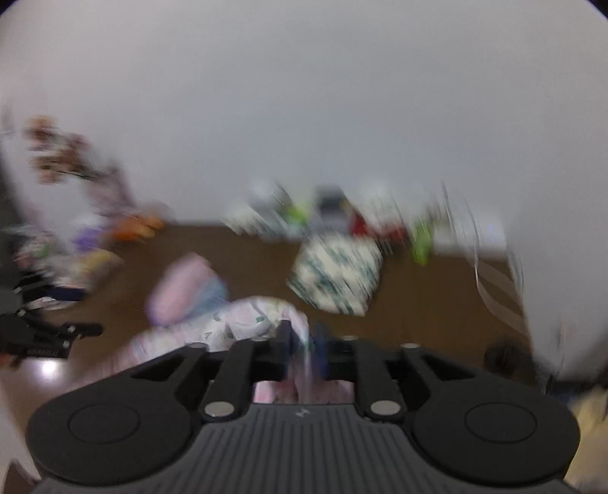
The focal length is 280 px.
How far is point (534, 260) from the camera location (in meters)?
0.50

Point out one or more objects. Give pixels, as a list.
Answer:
- pale pink patterned cloth (250, 319)

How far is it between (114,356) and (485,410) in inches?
22.71

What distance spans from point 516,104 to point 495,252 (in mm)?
307

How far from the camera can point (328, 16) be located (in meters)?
0.40

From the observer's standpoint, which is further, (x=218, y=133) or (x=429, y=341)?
(x=218, y=133)

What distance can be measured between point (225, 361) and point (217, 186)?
0.74 m

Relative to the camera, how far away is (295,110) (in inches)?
21.57

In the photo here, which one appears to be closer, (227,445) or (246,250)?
(227,445)

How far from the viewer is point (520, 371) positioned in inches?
11.15

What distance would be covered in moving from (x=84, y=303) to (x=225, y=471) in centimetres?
79.9

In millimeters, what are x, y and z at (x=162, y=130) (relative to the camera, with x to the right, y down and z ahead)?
(-419, -375, 700)

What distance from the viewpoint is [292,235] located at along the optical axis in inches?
26.21

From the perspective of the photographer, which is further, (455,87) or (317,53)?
(317,53)

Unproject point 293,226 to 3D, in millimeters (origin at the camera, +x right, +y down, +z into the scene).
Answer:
(-26, -74, 661)

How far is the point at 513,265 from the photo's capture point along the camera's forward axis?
457mm

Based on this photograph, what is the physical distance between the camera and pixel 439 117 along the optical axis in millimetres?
445

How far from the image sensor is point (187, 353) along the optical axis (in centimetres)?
8.2
